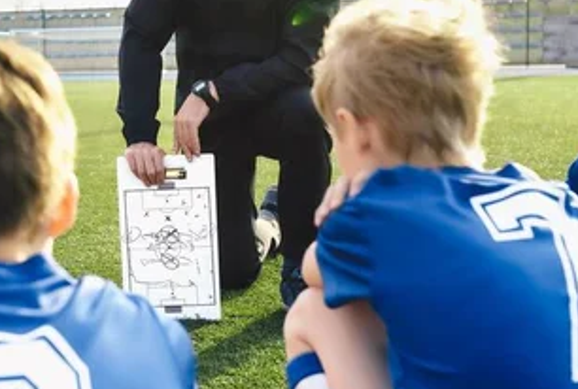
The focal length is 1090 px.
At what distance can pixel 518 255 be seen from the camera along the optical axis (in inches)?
69.4

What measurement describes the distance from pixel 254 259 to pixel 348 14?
2.78 metres

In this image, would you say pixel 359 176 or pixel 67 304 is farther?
pixel 359 176

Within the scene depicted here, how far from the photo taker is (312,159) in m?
4.64

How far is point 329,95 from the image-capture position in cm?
209

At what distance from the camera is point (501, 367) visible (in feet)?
5.64

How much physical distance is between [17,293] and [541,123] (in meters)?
10.8

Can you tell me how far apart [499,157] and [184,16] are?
4.38m

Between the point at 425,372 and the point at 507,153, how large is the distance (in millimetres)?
7198

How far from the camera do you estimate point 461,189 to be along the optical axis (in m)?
1.84

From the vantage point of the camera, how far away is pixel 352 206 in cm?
189

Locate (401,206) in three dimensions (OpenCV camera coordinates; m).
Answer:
(0.18, 0.02, 1.81)

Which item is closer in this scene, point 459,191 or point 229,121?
point 459,191

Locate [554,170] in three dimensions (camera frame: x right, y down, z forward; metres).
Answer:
(1.83, -0.17, 7.74)

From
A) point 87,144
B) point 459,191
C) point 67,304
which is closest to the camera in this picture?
point 67,304

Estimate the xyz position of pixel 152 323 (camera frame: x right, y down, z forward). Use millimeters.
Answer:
(-197, 187, 1559)

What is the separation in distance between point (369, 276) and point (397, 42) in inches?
17.3

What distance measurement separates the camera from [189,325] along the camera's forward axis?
4108 millimetres

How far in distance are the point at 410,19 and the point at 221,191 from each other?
2.98 m

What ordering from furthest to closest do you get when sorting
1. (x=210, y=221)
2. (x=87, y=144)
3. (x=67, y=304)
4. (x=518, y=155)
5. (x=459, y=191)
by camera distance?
(x=87, y=144) > (x=518, y=155) > (x=210, y=221) > (x=459, y=191) > (x=67, y=304)

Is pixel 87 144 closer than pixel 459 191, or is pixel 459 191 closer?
pixel 459 191

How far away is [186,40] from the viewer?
485 cm

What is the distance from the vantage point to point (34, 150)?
1513 millimetres
